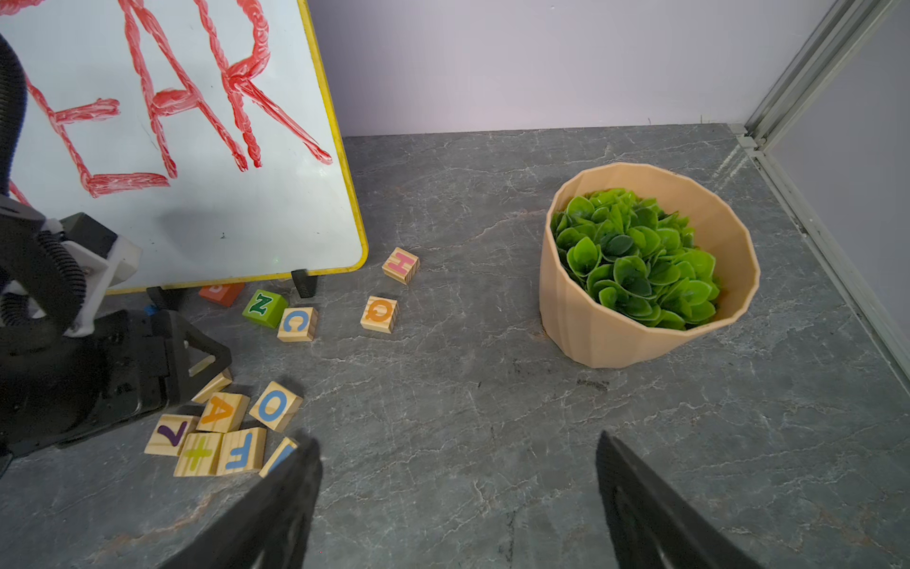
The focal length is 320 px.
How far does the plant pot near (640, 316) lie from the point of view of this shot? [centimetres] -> It's about 19.9 centimetres away.
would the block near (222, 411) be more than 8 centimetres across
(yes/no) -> no
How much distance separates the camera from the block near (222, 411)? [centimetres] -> I'd estimate 27.9 centimetres.
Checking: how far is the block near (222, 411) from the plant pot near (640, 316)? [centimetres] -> My estimate is 34.2 centimetres.
